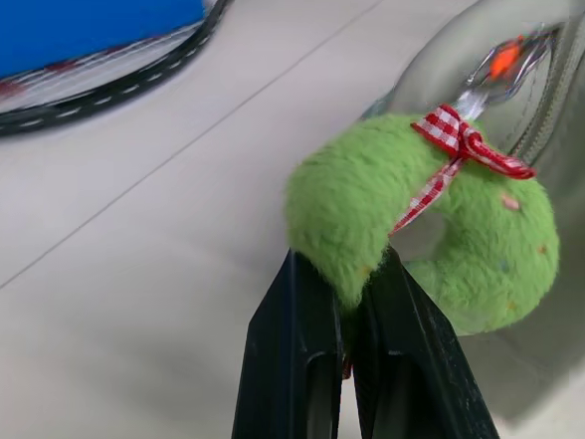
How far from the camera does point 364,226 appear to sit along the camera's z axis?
6.6 cm

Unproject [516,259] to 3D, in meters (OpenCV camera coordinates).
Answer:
(0.046, 0.008, 0.080)

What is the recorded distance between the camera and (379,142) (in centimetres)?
7.3

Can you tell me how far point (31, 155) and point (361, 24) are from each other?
14.71 inches

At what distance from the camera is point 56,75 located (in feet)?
1.223

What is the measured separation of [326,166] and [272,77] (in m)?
0.337

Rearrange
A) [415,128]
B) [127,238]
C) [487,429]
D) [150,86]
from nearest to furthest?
[487,429] < [415,128] < [127,238] < [150,86]

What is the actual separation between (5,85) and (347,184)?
0.422 m

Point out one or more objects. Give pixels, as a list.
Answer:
- green pouch [566, 104]
- green plush keychain [423, 219]

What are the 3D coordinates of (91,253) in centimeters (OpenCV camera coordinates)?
(-12.3, 2.1, 24.1)

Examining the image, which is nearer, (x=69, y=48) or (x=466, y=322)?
(x=466, y=322)

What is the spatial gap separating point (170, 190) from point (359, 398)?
23.3 cm

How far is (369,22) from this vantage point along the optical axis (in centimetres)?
46.6

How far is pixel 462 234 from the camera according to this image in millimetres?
83

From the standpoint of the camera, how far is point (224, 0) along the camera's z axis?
474 millimetres

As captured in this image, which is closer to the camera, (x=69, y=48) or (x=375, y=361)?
(x=375, y=361)

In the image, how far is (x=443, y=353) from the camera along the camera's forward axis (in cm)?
6.2

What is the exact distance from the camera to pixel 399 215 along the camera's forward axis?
0.236 feet
